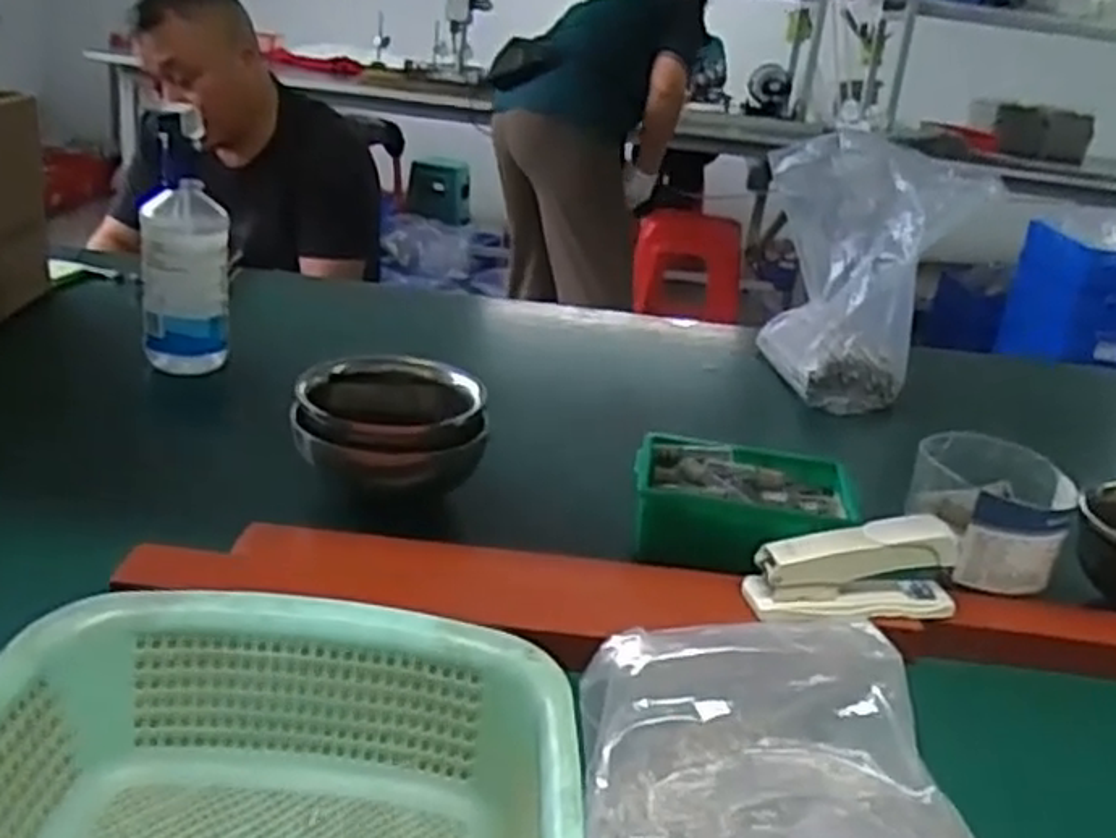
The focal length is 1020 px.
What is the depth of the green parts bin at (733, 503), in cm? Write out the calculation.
Endpoints: (636, 490), (858, 521)
Real size ≈ 15.5 cm
Size in the image = sqrt((858 - 636)^2 + (521 - 490)^2) = 224 px
Distance from the camera = focal length * real size / size in the image = 1020 * 15.5 / 224 = 70.6 cm
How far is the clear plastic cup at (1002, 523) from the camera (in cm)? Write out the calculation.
Endpoints: (904, 509), (1077, 509)
Real size ≈ 11.3 cm
Size in the image = 1077 - 904 = 173 px
Distance from the camera = focal length * real size / size in the image = 1020 * 11.3 / 173 = 66.6 cm
